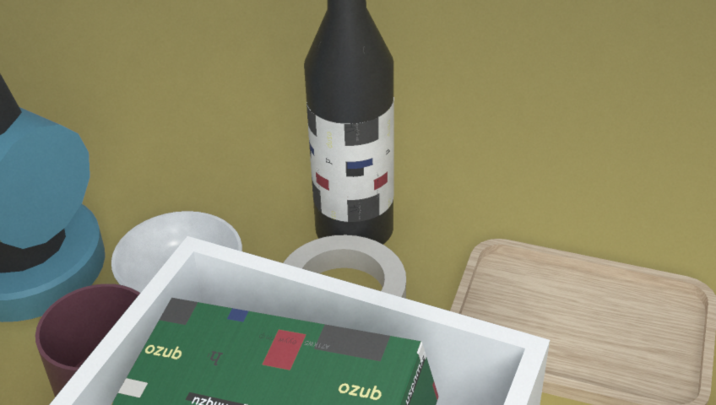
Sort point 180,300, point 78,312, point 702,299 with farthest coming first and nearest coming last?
point 702,299, point 78,312, point 180,300

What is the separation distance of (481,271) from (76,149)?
1.223 ft

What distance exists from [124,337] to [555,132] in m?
0.591

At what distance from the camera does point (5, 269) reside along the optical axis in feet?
2.797

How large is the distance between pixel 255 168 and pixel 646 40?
0.519 meters

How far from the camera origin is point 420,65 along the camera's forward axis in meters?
1.159

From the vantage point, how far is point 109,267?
35.71 inches

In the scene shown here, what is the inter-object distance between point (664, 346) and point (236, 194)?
0.435 meters

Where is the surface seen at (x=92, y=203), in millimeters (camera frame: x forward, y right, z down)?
(978, -267, 1)

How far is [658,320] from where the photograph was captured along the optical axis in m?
0.837

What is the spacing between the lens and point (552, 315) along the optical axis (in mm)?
844

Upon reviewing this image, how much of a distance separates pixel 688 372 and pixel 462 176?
30.9 centimetres

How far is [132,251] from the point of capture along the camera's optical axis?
2.945 feet

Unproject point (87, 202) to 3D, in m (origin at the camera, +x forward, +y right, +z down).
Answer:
(0.980, -0.272, 0.000)

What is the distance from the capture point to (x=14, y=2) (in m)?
1.301

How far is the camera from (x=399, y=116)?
1080 mm

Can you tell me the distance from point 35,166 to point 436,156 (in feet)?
1.368

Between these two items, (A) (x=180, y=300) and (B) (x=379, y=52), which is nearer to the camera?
(A) (x=180, y=300)

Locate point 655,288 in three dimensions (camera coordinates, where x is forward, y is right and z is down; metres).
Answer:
(0.866, 0.265, 0.077)

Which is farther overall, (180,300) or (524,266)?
(524,266)

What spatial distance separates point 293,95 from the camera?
3.664 ft

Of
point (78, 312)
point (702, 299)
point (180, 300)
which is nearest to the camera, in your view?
point (180, 300)

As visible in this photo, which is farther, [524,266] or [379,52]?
[524,266]
